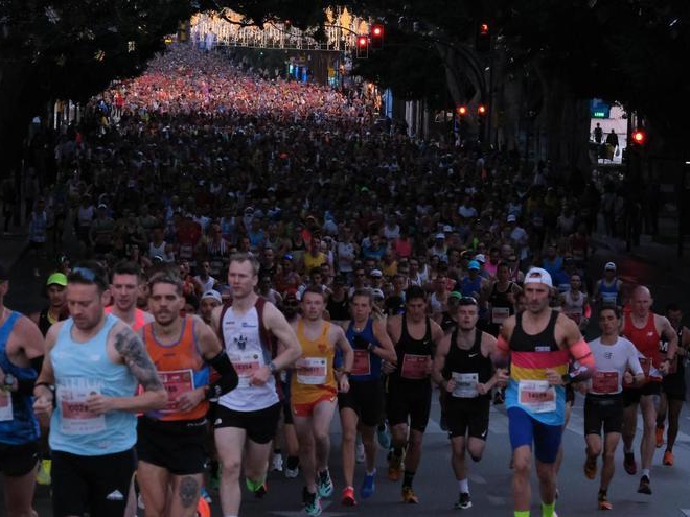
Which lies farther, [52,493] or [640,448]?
[640,448]

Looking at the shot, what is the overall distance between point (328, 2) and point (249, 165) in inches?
598

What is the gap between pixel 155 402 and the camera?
9.10m

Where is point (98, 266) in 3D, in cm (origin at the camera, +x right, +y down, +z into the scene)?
(-120, 4, 933)

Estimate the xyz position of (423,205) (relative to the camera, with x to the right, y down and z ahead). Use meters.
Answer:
(1.65, -1.11, 40.01)

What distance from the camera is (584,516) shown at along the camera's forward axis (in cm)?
1434

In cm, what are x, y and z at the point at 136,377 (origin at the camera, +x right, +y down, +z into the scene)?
(-99, 57, 911)

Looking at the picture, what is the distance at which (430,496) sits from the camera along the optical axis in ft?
49.8

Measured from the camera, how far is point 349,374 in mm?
14801

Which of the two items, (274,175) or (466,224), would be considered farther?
(274,175)

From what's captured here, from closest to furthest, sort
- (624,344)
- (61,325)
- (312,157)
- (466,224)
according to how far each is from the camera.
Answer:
(61,325) → (624,344) → (466,224) → (312,157)

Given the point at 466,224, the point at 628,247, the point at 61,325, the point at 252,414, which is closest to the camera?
the point at 61,325

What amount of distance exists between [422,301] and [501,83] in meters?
54.1

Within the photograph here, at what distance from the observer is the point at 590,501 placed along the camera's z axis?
592 inches

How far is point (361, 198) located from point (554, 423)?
27348 millimetres

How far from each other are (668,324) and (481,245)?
38.4ft

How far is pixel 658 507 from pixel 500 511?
4.21ft

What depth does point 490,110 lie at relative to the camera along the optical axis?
71.3 m

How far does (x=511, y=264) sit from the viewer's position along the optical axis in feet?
81.8

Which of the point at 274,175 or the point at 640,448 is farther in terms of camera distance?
the point at 274,175

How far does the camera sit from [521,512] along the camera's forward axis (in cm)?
1269

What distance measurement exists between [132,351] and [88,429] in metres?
0.46

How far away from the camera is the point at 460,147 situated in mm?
72168
